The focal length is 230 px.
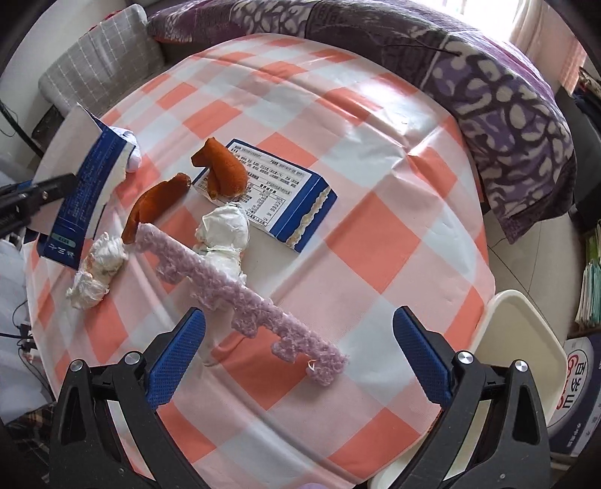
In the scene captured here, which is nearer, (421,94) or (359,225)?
(359,225)

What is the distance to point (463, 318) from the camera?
0.14m

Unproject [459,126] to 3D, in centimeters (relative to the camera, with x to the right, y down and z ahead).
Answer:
(25.4, -19.2, 27.0)

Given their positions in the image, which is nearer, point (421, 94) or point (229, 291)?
point (229, 291)

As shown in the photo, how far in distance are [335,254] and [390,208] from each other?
5.8 cm

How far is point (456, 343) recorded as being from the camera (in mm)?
130

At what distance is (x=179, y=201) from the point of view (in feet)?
0.62

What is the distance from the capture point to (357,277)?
157 mm

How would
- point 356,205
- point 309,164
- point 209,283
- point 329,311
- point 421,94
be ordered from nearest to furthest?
point 209,283 < point 329,311 < point 356,205 < point 309,164 < point 421,94

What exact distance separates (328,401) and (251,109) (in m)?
0.28

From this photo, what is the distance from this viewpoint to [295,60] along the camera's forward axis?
259 mm

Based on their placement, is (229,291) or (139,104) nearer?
(229,291)

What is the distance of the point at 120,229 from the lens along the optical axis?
0.598 feet

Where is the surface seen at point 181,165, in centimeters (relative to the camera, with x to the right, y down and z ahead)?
(-12.1, -8.2, 20.4)

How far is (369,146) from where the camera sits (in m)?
0.19

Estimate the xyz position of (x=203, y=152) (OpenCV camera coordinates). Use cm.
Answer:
(-7.5, -7.1, 15.6)

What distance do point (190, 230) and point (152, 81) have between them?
0.38 m

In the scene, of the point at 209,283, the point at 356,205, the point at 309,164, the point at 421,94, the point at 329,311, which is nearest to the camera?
the point at 209,283

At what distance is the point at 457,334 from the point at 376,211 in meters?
0.11

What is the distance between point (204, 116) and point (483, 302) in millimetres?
344

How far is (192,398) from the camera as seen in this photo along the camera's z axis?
0.13 m

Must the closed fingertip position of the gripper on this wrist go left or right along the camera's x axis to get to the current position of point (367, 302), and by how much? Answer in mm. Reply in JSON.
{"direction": "right", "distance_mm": 45}

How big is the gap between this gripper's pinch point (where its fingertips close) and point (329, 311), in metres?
0.03

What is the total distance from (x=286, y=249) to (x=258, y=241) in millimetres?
22

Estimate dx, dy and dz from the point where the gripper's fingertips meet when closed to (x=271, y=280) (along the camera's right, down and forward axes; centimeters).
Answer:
(-2.2, -1.2, 3.0)

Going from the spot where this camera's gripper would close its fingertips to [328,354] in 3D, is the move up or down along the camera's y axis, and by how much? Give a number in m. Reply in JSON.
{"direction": "down", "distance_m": 0.029}

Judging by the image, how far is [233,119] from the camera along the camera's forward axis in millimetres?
222
